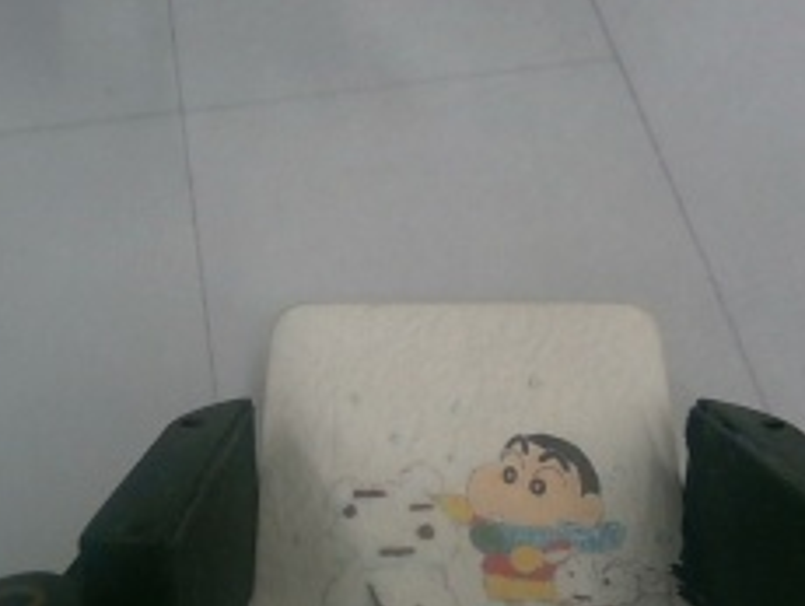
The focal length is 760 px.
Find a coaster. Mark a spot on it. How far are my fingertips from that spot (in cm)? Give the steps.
Where the fingertips would meet: at (464, 457), depth ≈ 11.2 cm
Coaster: at (470, 457), depth ≈ 8.9 cm
Ahead = object depth - fingertip depth = 8.9 - 11.2 = -2.3 cm
Right of the fingertips ≈ -0.1 cm
Down from the fingertips ≈ -0.1 cm
Total distance = √(ahead² + right² + down²) = √((-2.3)² + (-0.1)² + (-0.1)²) = 2.3 cm
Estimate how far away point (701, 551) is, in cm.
8.5
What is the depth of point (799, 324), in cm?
13.8
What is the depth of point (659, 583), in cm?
8.4
